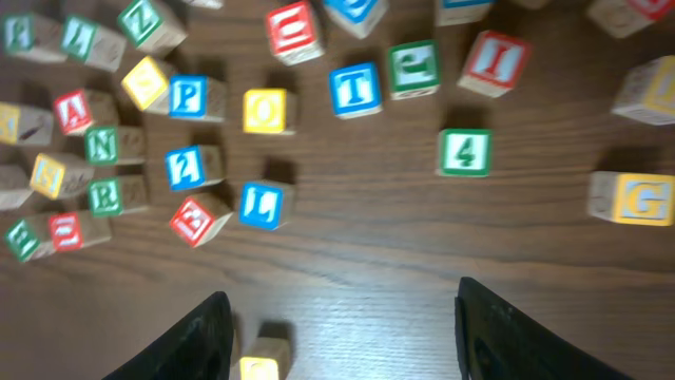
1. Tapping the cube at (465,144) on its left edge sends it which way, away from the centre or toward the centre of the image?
away from the centre
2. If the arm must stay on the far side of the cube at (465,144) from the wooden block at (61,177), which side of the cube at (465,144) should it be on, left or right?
right
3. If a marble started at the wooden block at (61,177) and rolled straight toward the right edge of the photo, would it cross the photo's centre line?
yes
